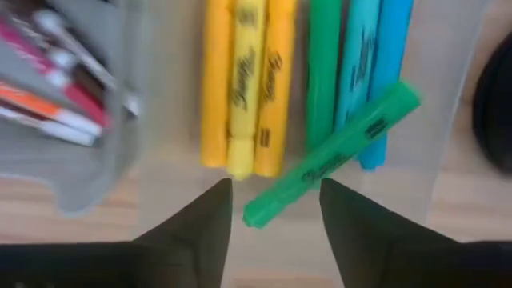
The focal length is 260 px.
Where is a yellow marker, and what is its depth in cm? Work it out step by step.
Pixel: (270, 139)
Opposite edges: (261, 86), (288, 89)
Span in pixels = √((288 − 261)² + (89 − 86)²) = 27 px
Real span ≈ 1.6 cm
Distance from the camera = focal length × real span ÷ span in pixels = 260 × 1.6 ÷ 27 = 15.4 cm
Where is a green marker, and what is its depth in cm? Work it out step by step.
Pixel: (386, 110)
Opposite edges: (246, 222), (412, 89)
Span in pixels = √((412 − 246)² + (222 − 89)²) = 213 px
Real span ≈ 11.4 cm
Distance from the camera = focal length × real span ÷ span in pixels = 260 × 11.4 ÷ 213 = 13.9 cm
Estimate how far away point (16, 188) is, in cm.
19.2
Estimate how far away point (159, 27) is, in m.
0.159
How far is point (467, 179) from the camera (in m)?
0.186
